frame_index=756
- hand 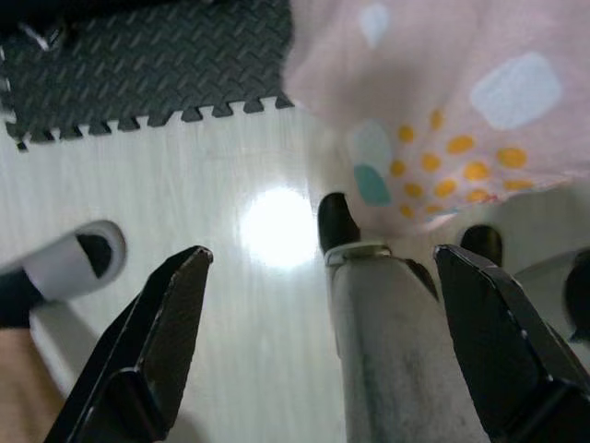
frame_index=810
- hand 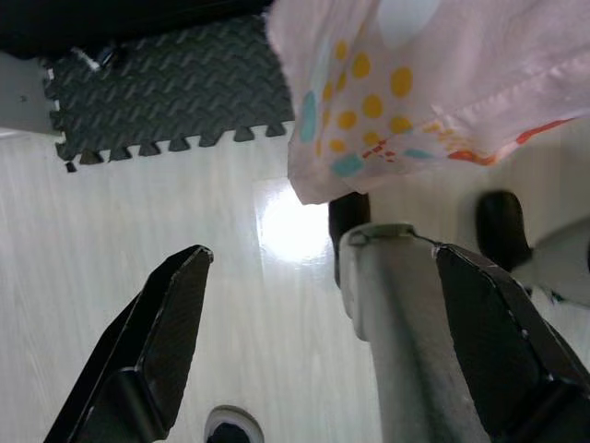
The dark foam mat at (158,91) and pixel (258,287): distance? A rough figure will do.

Approximately 374 mm.

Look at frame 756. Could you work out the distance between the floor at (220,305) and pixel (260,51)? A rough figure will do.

Approximately 439 mm.

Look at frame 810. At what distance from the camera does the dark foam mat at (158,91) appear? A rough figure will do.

Approximately 613 mm.

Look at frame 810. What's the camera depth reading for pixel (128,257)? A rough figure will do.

Approximately 703 mm.

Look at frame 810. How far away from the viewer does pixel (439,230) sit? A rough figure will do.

Approximately 634 mm.

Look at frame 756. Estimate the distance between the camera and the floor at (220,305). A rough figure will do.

Approximately 682 mm.

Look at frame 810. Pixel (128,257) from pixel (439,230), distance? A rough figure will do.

Approximately 564 mm.

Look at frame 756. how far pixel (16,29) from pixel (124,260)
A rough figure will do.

Approximately 408 mm.

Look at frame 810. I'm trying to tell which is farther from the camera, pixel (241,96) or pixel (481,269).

Pixel (241,96).

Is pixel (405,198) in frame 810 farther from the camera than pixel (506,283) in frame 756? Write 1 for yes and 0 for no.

1

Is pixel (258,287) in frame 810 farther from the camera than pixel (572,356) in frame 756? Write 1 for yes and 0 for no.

1

